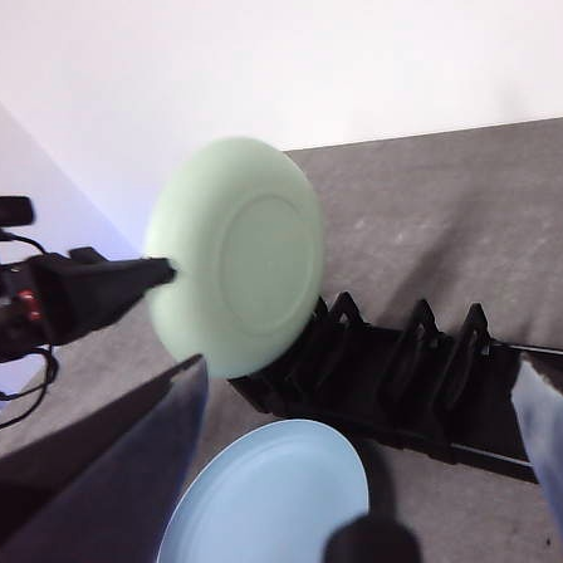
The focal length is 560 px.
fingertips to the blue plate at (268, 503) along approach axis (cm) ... 28.2
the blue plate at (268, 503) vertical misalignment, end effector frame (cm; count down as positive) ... 31.7
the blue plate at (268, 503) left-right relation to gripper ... left
